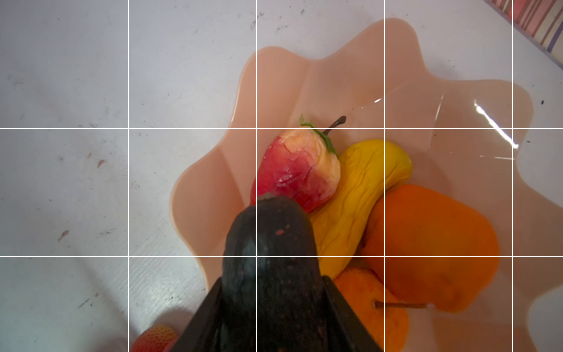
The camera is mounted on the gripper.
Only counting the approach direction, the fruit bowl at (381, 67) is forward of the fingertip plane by 10 cm.
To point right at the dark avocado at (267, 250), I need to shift 0 cm to the left and 3 cm up.
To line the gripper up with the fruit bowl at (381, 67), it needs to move 8 cm to the right.
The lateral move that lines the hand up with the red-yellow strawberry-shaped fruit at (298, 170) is 2 cm to the right.
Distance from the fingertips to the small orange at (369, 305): 7 cm.
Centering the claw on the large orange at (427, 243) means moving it 9 cm to the right and 0 cm up.
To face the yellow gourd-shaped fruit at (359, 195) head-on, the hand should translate 6 cm to the right and 1 cm up.
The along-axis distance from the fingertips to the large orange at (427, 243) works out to 2 cm.
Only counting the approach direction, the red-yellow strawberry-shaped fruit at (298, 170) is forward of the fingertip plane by 5 cm.
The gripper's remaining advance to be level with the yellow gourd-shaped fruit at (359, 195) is 5 cm.
